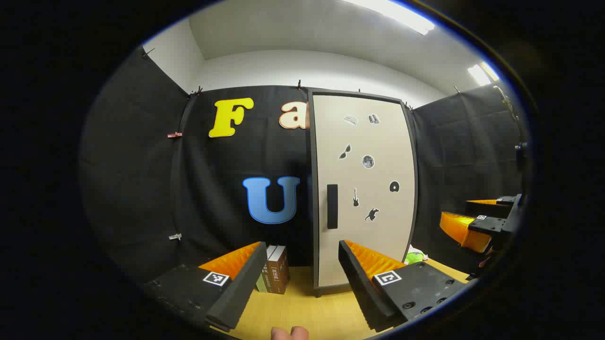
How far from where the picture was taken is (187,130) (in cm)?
74.2

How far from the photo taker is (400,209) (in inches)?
16.92

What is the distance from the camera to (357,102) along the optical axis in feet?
1.48

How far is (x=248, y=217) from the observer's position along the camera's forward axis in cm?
81.7

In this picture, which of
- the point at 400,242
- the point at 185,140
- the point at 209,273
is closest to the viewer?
the point at 209,273

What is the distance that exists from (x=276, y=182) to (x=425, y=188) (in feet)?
3.69

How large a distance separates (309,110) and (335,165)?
8.69 inches

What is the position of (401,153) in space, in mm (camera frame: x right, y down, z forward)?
(349, -75, 443)

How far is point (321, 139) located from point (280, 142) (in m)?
0.49

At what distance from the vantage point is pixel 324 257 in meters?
0.42

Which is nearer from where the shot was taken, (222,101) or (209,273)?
(209,273)

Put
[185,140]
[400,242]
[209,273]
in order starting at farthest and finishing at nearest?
[185,140]
[400,242]
[209,273]

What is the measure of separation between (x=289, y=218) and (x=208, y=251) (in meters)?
0.62

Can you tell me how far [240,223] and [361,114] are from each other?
873 mm

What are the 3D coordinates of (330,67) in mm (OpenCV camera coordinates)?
(248, -1018, 986)

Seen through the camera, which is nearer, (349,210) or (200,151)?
(349,210)

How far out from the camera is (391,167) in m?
0.44

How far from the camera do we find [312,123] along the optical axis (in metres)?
0.45

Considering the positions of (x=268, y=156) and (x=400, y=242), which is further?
(x=268, y=156)

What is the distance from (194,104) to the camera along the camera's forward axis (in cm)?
77.5

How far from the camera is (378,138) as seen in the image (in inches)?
17.51

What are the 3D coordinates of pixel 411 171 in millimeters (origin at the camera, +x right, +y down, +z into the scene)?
(398, -4, 439)

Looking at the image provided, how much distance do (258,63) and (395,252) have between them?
163.2cm
